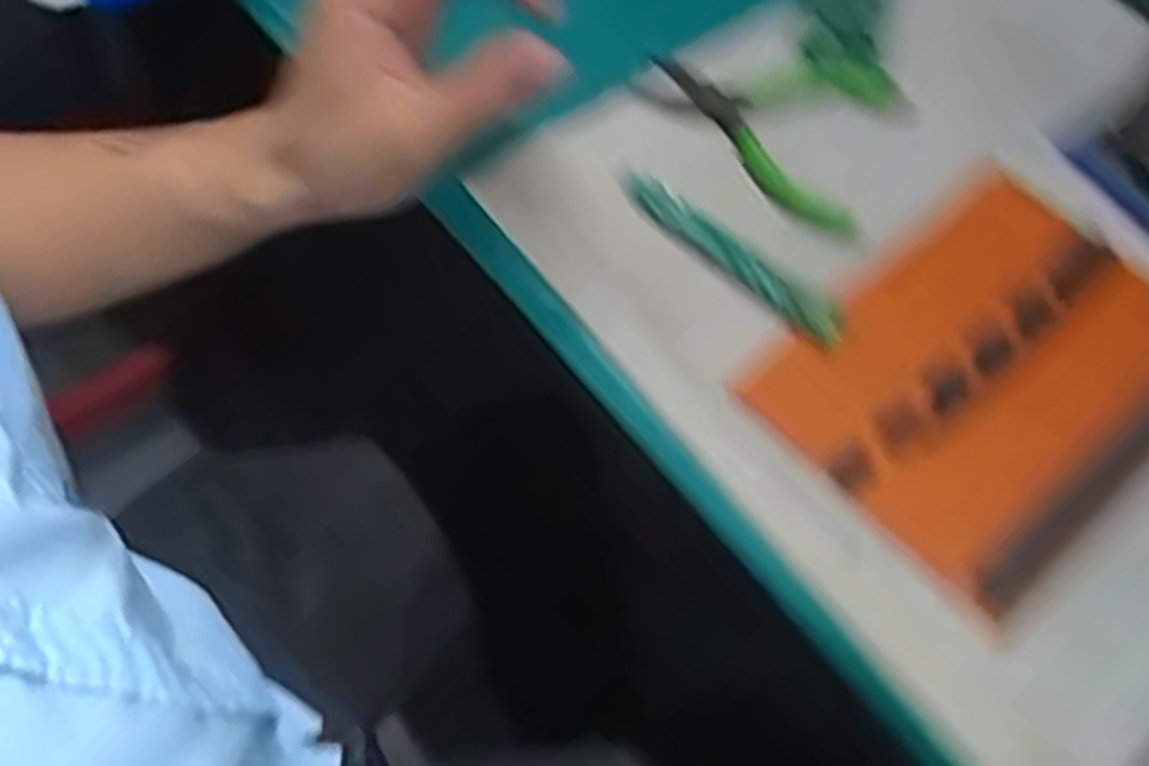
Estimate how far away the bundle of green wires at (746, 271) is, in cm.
41.1
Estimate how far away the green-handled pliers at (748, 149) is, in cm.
44.2
